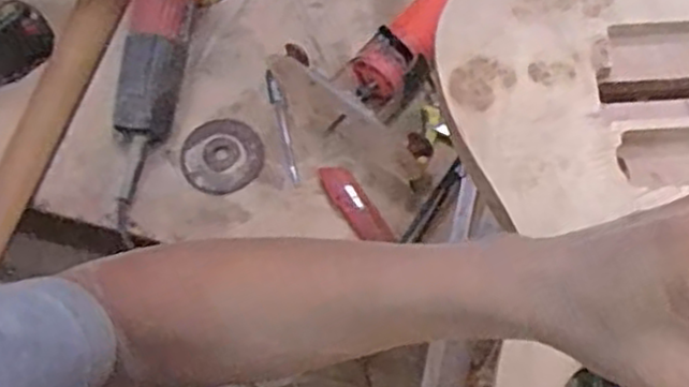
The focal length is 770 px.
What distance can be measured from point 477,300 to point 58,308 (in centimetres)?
19.0

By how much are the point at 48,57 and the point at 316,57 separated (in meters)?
0.297

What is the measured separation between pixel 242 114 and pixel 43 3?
0.283 m

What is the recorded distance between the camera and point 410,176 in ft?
2.655

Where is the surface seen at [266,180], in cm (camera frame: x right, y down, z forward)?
(-8.2, -1.3, 83.5)

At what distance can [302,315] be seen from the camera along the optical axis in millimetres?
359

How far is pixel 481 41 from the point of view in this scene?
1.778 feet

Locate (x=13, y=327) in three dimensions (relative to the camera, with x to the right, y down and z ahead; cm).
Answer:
(-13.9, 5.7, 33.5)

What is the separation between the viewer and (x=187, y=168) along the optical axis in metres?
0.845

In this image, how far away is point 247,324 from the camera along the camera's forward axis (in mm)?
370

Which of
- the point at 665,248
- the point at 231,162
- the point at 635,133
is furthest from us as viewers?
the point at 231,162

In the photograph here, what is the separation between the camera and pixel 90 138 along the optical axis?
85.8 centimetres

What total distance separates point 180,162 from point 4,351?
529mm

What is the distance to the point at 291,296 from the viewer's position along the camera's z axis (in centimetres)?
36.0

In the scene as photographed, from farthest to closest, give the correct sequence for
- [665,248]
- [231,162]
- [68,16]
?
[68,16]
[231,162]
[665,248]

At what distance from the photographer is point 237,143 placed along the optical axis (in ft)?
2.796

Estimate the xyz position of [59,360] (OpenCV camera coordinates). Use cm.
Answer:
(-12.5, 7.4, 34.7)

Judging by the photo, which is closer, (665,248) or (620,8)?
(665,248)

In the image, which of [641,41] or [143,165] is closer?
[641,41]

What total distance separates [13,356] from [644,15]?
441 mm

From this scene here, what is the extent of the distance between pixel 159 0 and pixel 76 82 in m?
0.144

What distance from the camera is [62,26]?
37.56 inches

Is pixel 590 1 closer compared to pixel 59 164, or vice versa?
pixel 590 1
